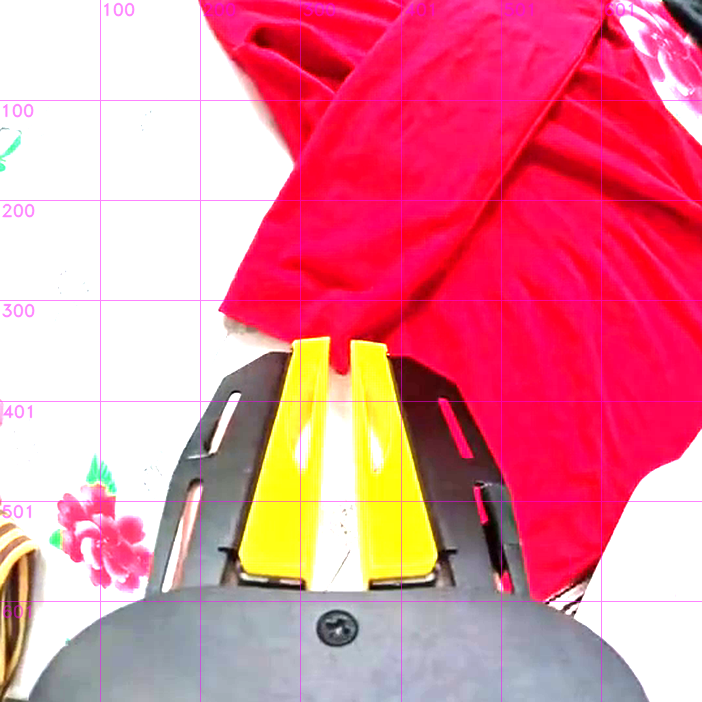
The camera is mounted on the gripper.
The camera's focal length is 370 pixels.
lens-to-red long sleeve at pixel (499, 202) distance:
17.4 centimetres
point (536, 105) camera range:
16.6 centimetres
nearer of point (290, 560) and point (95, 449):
point (290, 560)
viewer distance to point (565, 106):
17.0 centimetres
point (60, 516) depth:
16.8 centimetres
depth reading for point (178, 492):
7.1 centimetres
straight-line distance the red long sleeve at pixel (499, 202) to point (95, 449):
25.5 centimetres
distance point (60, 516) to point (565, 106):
39.6 centimetres
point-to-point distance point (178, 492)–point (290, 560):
2.9 centimetres
